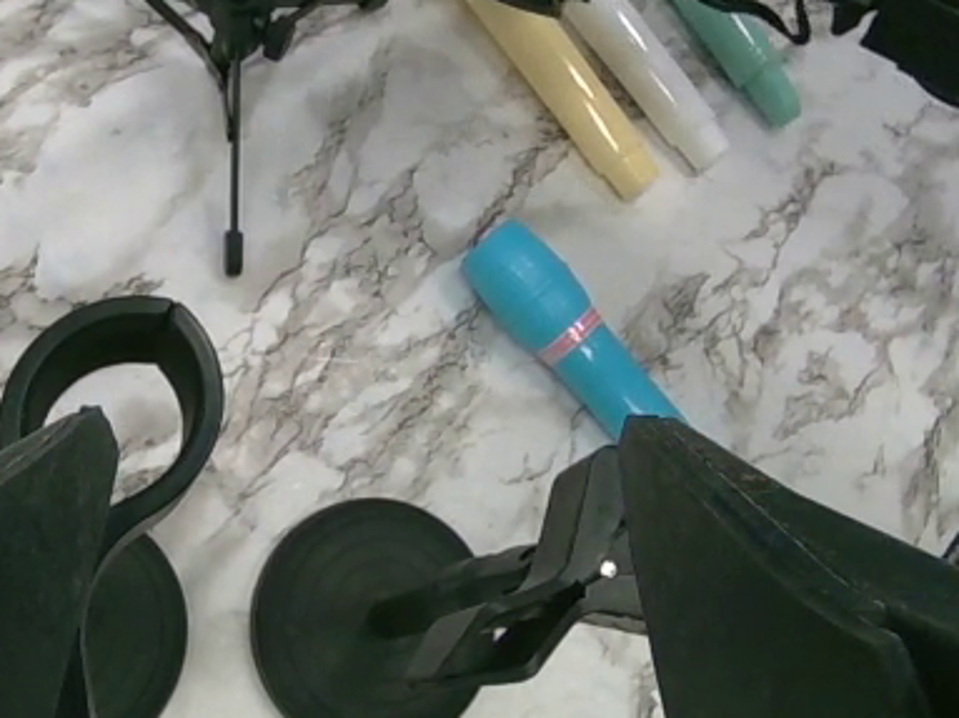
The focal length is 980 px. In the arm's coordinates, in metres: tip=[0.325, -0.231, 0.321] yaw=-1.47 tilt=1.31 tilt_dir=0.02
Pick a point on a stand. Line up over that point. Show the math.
Stand: pixel (249, 13)
Where the gripper would land: (184, 644)
Error right in the image ≈ -0.002 m
Error up in the image ≈ 0.277 m
Image right, in the arm's axes = (cos(yaw), sin(yaw)) = (cos(-1.47), sin(-1.47)) = (0.101, -0.995)
Image up, in the arm's axes = (-sin(yaw), cos(yaw)) = (0.995, 0.101)
Move = error right × image right + error up × image up = -0.002 × (0.101, -0.995) + 0.277 × (0.995, 0.101) = (0.275, 0.030) m
Target = tip + move = (0.325, -0.231) + (0.275, 0.030) = (0.600, -0.201) m
Distance to move = √(0.275² + 0.030²) = 0.277 m
Lined up before moving (within 0.02 m)? 0.277 ≥ 0.02, so no
